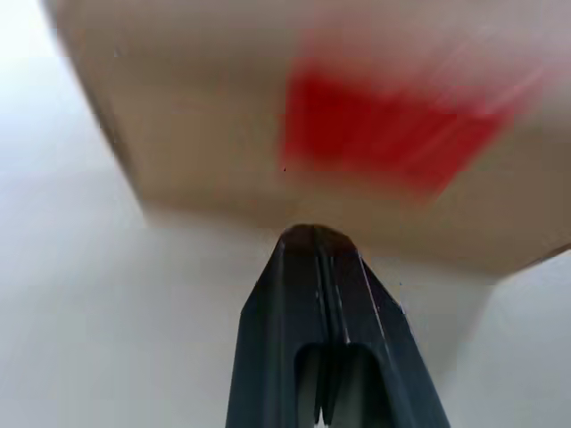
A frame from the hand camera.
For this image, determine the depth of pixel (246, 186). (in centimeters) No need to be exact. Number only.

10

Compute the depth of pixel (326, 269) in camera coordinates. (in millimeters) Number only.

69

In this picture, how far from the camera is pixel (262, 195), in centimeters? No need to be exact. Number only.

10

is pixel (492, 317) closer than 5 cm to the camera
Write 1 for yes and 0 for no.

0

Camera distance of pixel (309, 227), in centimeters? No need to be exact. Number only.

8

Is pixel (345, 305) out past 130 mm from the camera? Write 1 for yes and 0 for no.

0

